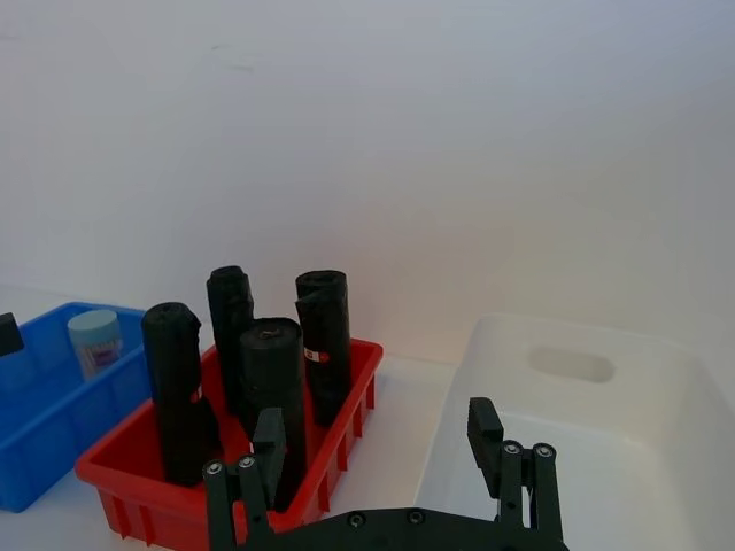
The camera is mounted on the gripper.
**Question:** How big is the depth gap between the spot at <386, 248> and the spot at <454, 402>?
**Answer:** about 18.6 cm

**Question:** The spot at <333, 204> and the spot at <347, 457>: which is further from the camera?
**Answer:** the spot at <333, 204>

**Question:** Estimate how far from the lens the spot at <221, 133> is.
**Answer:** about 56.1 cm

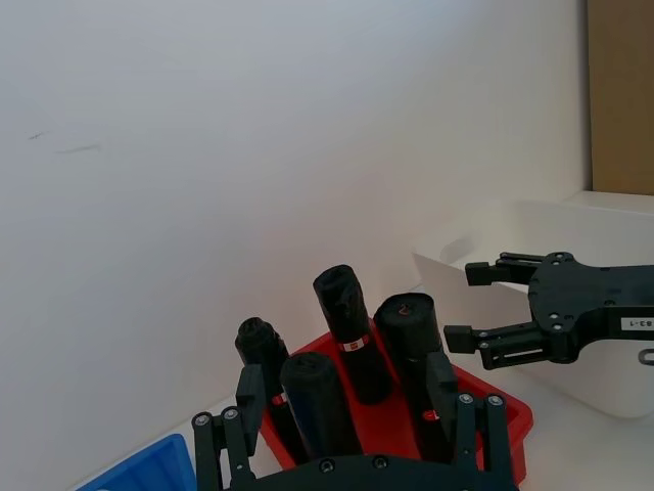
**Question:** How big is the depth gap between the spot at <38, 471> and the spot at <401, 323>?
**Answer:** about 13.8 cm

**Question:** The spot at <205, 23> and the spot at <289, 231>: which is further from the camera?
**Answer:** the spot at <289, 231>

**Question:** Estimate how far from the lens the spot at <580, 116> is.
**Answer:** about 80.2 cm

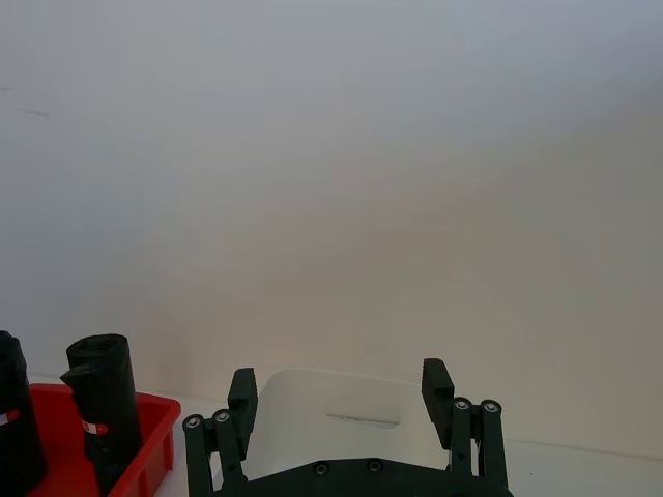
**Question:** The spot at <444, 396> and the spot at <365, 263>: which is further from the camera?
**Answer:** the spot at <365, 263>

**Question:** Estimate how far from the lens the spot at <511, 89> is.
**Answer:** about 38.6 cm

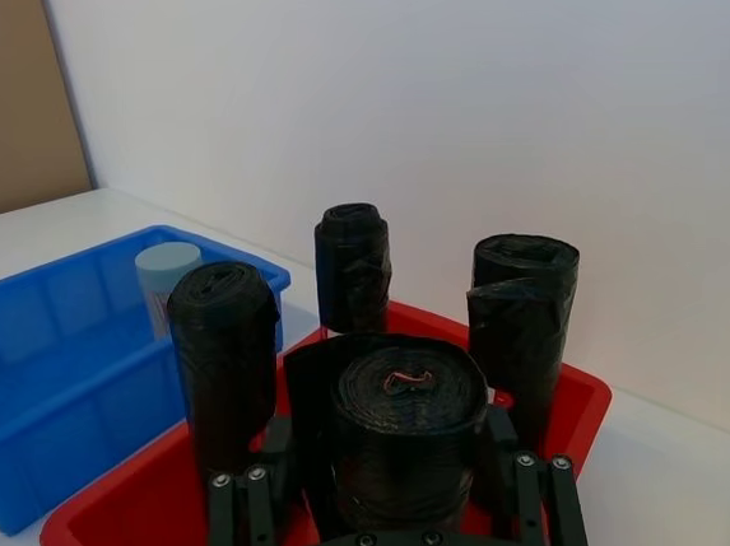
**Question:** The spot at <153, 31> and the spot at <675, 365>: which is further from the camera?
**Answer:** the spot at <153, 31>

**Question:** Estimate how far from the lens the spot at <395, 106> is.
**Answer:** about 41.3 cm

